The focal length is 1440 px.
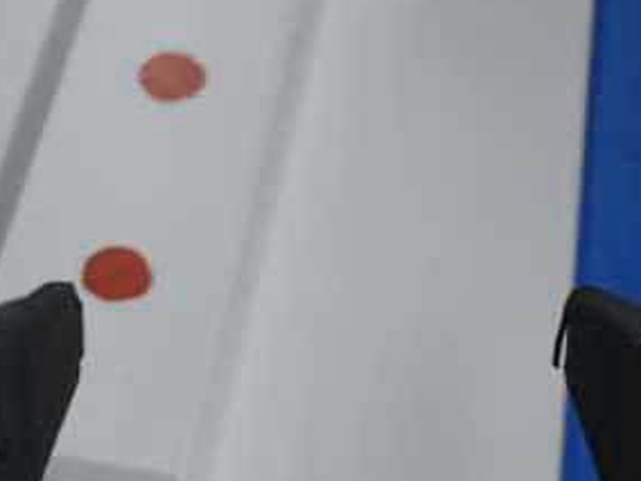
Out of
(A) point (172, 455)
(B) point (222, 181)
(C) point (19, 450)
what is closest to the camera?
(C) point (19, 450)

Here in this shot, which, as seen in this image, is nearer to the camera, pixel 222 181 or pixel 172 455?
pixel 172 455

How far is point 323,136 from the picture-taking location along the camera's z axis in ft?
1.269

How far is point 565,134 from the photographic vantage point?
0.391 metres

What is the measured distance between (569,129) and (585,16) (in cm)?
4.2

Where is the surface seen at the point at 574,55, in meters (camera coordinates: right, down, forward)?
(0.071, -0.052, 0.406)

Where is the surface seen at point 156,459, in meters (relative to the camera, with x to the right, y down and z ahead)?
(-0.036, 0.048, 0.315)

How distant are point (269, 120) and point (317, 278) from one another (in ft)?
0.139

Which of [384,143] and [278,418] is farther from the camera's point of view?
[384,143]

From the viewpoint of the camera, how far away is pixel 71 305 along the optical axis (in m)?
0.160

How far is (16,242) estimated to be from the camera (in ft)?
1.130

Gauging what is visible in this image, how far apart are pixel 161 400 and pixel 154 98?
0.086 m

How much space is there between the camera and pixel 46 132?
0.363 metres

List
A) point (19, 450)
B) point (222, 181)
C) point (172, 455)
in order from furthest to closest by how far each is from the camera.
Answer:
1. point (222, 181)
2. point (172, 455)
3. point (19, 450)

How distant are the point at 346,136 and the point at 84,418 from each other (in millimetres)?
113

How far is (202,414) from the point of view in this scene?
327 millimetres

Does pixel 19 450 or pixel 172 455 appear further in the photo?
pixel 172 455

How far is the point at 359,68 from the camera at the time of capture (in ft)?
1.313

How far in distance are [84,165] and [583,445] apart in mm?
139

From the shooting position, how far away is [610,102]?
0.401m

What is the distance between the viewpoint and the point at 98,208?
35.0cm

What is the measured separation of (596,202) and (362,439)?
9.6cm

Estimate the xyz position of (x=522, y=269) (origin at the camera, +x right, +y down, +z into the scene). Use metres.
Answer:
(0.051, 0.007, 0.367)
